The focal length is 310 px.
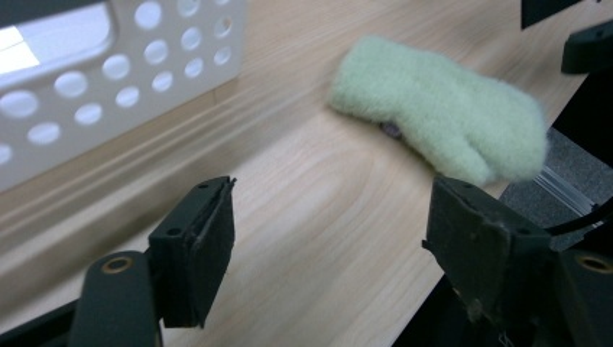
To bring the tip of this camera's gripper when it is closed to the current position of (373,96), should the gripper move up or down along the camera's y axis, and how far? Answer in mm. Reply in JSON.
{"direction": "up", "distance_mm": 47}

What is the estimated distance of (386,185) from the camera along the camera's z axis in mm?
154

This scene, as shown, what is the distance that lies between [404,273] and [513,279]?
72 mm

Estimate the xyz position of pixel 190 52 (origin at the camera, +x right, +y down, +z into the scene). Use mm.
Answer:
(-47, -49, 127)

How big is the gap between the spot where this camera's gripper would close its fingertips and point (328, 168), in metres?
0.039

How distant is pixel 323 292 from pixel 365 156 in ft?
0.232

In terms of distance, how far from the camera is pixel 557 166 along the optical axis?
1.150 metres

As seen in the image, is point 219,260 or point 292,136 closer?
point 219,260

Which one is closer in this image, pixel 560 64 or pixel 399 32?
pixel 399 32

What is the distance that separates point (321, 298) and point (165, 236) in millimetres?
75

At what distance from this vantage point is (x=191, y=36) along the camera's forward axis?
12.1cm

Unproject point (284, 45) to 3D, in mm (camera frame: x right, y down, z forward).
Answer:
(-14, -77, 188)

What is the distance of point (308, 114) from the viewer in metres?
0.166

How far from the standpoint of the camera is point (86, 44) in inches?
6.19

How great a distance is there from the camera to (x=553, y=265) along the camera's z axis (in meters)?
0.062

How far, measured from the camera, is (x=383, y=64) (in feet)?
0.551

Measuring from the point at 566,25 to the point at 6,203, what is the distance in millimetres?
408

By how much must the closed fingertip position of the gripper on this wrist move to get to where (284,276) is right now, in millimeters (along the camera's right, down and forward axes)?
(-18, 33, 9)

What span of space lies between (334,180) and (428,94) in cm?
6.8

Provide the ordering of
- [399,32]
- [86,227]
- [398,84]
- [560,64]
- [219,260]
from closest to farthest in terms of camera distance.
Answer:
[219,260] → [86,227] → [398,84] → [399,32] → [560,64]

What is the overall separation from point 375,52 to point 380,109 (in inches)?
1.44

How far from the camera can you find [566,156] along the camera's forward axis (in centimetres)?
118.4

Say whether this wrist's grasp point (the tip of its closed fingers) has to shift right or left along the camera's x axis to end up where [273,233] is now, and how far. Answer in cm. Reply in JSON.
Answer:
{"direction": "left", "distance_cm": 2.3}

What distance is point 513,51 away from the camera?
241 mm

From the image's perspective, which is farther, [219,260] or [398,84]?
[398,84]

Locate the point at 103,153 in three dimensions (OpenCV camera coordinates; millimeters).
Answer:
(-85, -8, 131)

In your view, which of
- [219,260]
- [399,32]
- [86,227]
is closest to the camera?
[219,260]
